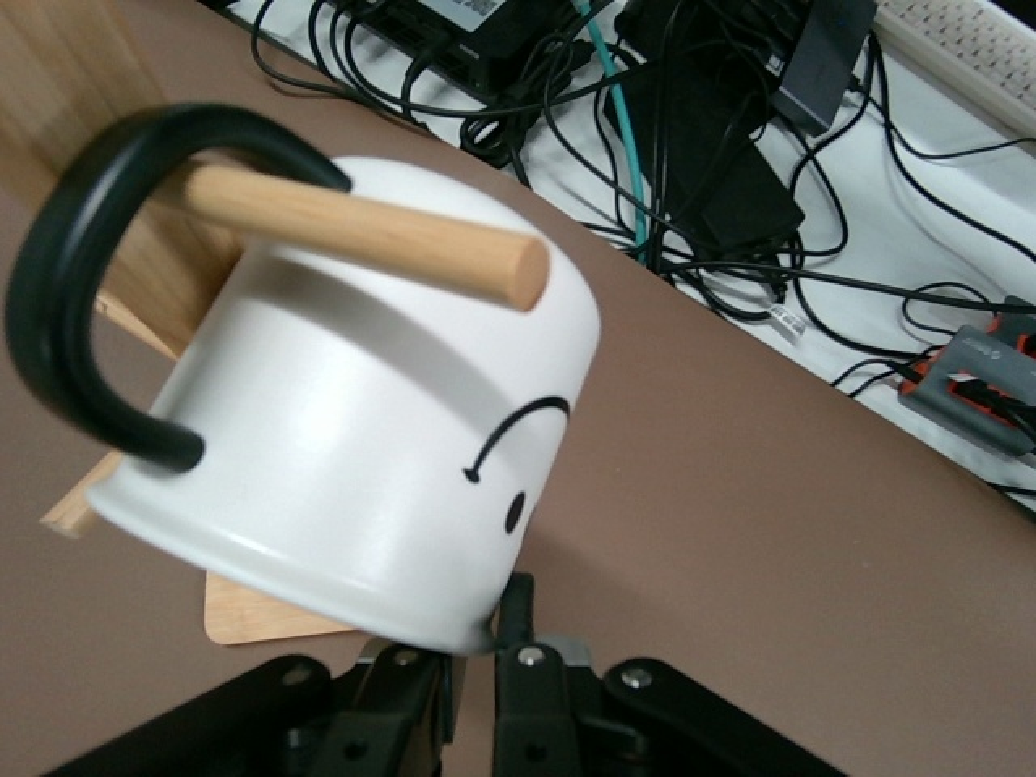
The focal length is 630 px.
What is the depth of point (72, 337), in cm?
7.7
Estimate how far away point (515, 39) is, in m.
0.51
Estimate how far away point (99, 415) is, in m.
0.08
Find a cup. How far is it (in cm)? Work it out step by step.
Position in the image: (343, 452)
Endpoints: (11, 280), (549, 468)
Size in the image = √((549 − 11)² + (468 − 280)²) = 570 px
True size ≈ 9.4 cm
Depth = focal length × true size ÷ size in the image = 630 × 9.4 ÷ 570 = 10.4 cm
